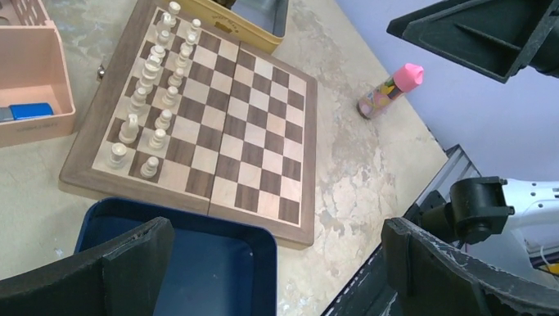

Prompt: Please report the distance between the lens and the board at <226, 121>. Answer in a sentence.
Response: The board at <226, 121> lies at roughly 45.6 cm from the camera.

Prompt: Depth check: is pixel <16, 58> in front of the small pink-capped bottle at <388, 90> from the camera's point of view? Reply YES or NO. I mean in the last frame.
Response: YES.

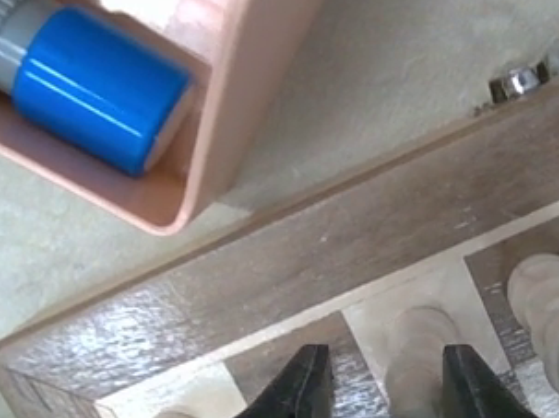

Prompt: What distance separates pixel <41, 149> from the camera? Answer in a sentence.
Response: The estimated depth of pixel <41, 149> from the camera is 17.5 cm.

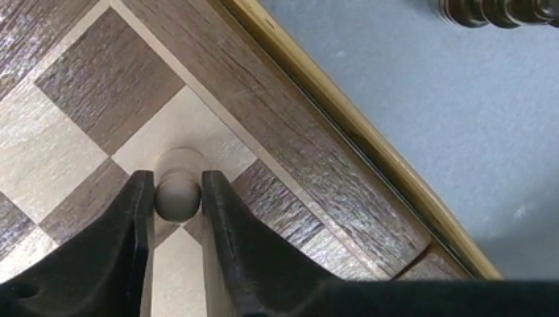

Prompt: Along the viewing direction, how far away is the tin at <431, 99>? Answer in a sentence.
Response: The depth of the tin at <431, 99> is 19.7 cm.

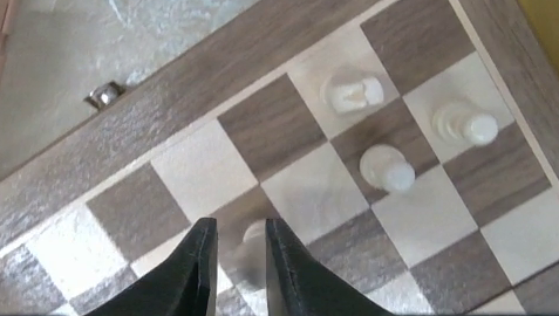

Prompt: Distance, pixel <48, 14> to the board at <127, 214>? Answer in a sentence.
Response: distance from pixel <48, 14> to the board at <127, 214> is roughly 8.9 cm

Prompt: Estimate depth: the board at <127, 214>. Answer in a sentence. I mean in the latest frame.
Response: Seen from the camera, the board at <127, 214> lies at a depth of 19.3 cm.

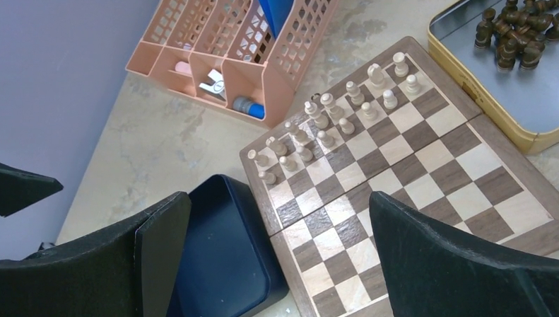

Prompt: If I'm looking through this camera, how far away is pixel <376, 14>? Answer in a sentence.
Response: From the viewpoint of this photo, pixel <376, 14> is 46.3 cm away.

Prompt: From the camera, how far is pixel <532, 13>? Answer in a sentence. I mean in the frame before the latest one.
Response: The photo places pixel <532, 13> at a depth of 18.9 cm.

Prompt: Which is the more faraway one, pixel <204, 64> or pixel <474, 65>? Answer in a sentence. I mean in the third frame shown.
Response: Between pixel <204, 64> and pixel <474, 65>, the one lying at greater depth is pixel <474, 65>.

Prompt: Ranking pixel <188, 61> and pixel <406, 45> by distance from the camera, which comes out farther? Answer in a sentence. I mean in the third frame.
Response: Between pixel <406, 45> and pixel <188, 61>, the one that lies farther from the camera is pixel <406, 45>.

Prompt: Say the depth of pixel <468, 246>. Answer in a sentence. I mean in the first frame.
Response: The distance between the camera and pixel <468, 246> comes out to 63.4 cm.

